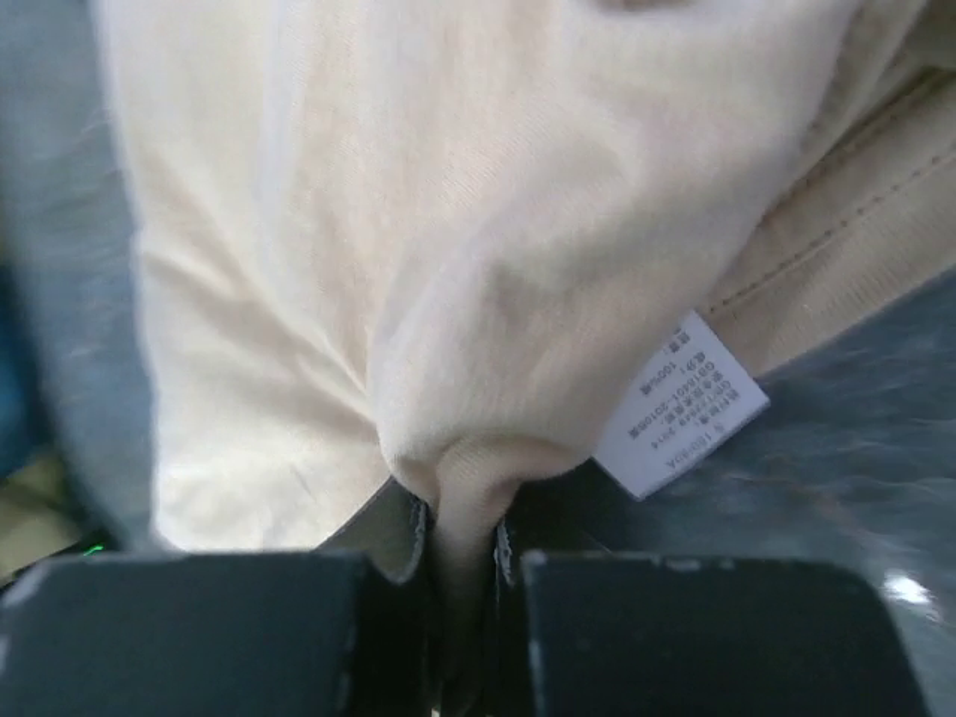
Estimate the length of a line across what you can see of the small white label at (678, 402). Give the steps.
Actual size ≈ 3.6 cm
Opposite edges: (605, 467), (732, 356)
Size in pixels = √((732 − 605)² + (467 − 356)²) = 169 px
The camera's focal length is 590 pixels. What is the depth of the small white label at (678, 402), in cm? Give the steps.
Distance from the camera = focal length × actual size / size in pixels = 590 × 3.6 / 169 = 12.6 cm
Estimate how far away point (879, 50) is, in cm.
8.3
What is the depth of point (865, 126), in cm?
9.2
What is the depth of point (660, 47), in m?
0.09
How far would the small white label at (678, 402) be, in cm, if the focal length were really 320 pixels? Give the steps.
Distance from the camera = focal length × actual size / size in pixels = 320 × 3.6 / 169 = 6.8 cm
